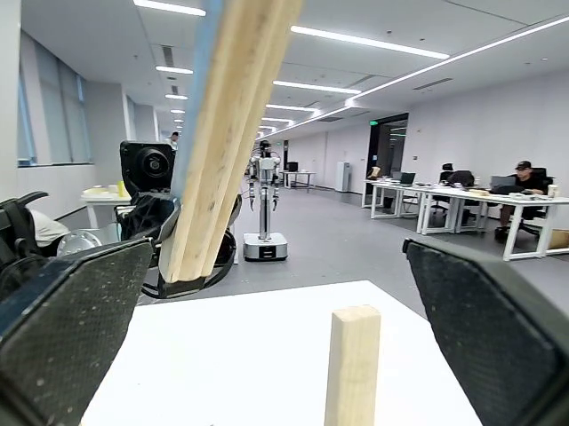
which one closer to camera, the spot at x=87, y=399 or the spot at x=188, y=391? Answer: spot at x=87, y=399
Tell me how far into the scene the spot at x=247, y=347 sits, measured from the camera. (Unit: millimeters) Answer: 518
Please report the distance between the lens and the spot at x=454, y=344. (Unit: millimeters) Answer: 71
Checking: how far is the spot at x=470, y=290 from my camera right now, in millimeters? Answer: 65
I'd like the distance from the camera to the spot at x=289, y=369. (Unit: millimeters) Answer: 466
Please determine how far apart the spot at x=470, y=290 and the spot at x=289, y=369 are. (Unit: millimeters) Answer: 461
